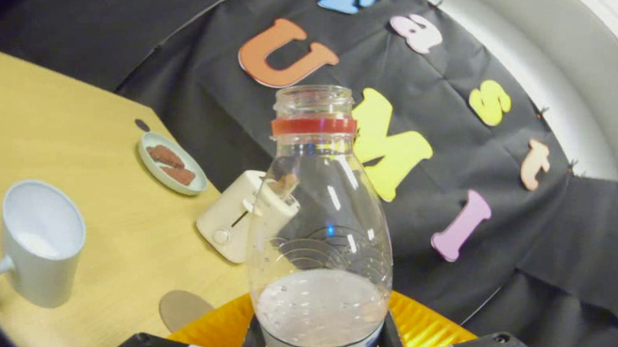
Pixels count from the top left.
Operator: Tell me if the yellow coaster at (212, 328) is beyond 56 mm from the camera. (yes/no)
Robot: Yes
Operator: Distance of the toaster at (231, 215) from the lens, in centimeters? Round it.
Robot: Its depth is about 45 cm.
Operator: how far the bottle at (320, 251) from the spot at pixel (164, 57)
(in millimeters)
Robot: Just about 1129 mm.
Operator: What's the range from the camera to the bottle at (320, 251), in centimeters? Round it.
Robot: Estimated at 9 cm.
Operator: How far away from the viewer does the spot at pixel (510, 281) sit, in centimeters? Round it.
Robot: Estimated at 77 cm.
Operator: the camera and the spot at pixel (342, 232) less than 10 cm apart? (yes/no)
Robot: Yes
